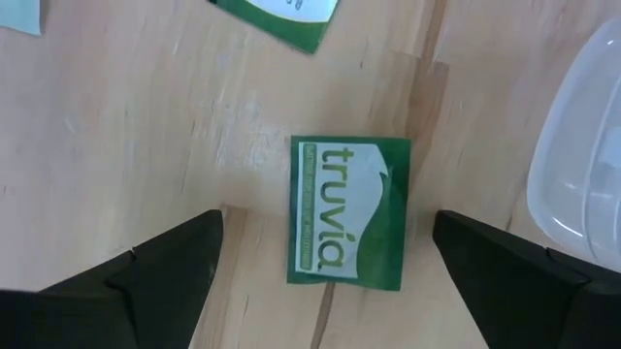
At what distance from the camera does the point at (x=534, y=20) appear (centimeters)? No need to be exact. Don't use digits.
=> ten centimetres
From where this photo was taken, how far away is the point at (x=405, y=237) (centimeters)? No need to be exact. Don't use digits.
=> eleven centimetres
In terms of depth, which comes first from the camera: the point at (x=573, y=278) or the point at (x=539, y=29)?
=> the point at (x=573, y=278)
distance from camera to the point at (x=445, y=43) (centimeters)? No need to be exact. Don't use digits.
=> ten centimetres
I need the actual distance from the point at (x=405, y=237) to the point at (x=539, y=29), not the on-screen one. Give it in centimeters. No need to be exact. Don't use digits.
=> eight centimetres
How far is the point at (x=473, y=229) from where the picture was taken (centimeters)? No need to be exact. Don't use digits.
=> nine centimetres
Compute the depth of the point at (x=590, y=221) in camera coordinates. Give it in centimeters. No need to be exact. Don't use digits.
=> ten centimetres
